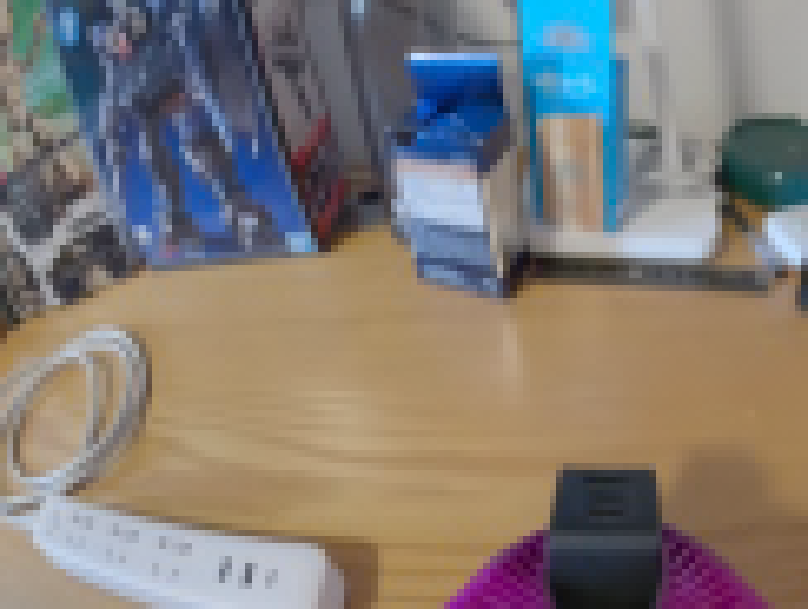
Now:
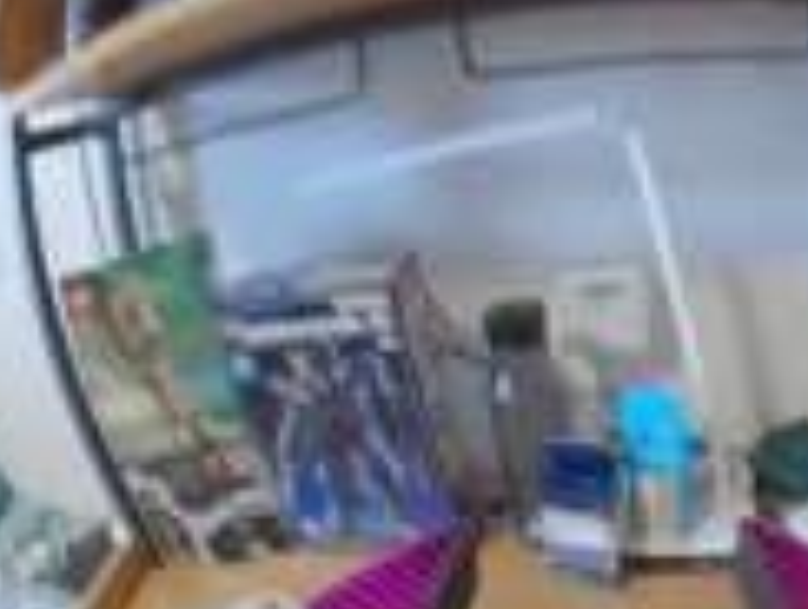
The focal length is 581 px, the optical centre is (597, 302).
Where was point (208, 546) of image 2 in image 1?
[51, 283]
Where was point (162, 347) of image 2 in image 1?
[8, 44]
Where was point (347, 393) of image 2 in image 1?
[164, 24]
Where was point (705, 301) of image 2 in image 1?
out of view
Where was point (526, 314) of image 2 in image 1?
out of view
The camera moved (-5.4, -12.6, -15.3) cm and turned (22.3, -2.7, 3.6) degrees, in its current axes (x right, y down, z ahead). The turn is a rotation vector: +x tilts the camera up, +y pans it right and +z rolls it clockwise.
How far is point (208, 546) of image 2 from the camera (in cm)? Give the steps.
Same point in image 1: (51, 283)
Lens distortion: too large to triangulate
Depth ≈ 50.8 cm
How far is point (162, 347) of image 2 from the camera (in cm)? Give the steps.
Same point in image 1: (8, 44)
Lens distortion: too large to triangulate
Depth ≈ 45.6 cm
